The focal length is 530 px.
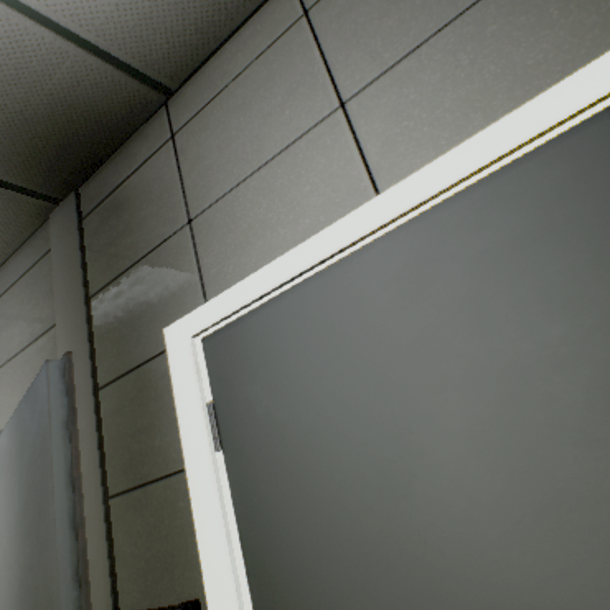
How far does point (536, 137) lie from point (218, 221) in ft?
3.86

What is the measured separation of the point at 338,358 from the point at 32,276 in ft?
7.39

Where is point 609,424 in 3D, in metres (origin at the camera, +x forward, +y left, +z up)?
(1.26, -0.65, -0.25)

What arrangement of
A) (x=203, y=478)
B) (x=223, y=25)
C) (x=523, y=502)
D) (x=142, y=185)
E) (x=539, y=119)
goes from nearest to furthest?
(x=523, y=502)
(x=539, y=119)
(x=203, y=478)
(x=223, y=25)
(x=142, y=185)

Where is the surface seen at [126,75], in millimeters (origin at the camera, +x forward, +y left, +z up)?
(2248, 810, 1041)

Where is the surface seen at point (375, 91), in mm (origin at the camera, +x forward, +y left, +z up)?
(1766, -225, 716)

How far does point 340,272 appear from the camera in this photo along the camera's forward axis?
1.72m

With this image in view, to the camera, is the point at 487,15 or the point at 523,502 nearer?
the point at 523,502

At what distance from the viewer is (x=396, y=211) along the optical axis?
1626 mm

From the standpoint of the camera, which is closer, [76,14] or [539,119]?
[539,119]

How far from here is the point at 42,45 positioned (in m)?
1.99

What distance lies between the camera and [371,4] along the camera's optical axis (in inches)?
72.1

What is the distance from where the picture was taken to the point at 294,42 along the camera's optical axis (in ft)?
6.64

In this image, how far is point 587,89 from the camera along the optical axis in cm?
137

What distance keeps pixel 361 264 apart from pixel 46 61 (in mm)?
1598

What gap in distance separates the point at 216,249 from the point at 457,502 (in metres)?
1.24

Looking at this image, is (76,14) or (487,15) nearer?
(487,15)

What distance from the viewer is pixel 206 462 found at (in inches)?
75.6

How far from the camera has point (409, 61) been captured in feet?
5.60

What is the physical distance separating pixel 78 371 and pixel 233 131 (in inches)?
54.5

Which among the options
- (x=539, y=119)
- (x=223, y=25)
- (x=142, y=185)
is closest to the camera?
(x=539, y=119)

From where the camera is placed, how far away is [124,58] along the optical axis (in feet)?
7.12

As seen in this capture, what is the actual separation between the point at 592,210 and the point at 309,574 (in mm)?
1258
